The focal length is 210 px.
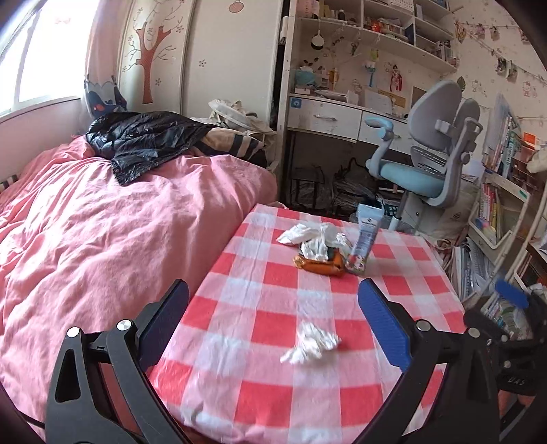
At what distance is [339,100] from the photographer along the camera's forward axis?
1023mm

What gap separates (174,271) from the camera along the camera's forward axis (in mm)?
290

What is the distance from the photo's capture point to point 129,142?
645 millimetres

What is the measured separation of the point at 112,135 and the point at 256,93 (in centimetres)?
80.6

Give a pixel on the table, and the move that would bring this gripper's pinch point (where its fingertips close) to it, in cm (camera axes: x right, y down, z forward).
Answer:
[393,273], offset (24.7, 7.1, 24.1)

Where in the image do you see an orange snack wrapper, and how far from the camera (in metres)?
[319, 265], 0.357 metres

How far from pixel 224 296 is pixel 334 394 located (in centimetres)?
20.4

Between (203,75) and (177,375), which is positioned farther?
(203,75)

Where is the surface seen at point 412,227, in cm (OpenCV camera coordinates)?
(79.4, 3.2, 101.0)

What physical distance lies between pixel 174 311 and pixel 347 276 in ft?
1.10

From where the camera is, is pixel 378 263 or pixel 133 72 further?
pixel 133 72

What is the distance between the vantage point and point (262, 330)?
251mm

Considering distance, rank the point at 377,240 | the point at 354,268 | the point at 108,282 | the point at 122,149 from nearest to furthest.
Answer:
the point at 108,282 < the point at 354,268 < the point at 377,240 < the point at 122,149

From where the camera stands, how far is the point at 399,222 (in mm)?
927

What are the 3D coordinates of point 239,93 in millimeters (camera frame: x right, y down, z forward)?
(-189, -735, 1028)

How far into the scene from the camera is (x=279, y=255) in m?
0.40

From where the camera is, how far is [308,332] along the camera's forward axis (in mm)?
241

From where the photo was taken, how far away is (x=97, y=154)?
71.9 cm

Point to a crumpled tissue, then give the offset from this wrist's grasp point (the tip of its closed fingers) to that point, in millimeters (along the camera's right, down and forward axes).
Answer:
[312,343], offset (51, 116, 97)

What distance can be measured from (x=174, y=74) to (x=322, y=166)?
4.342ft

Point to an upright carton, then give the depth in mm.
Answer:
(364, 241), 327 mm
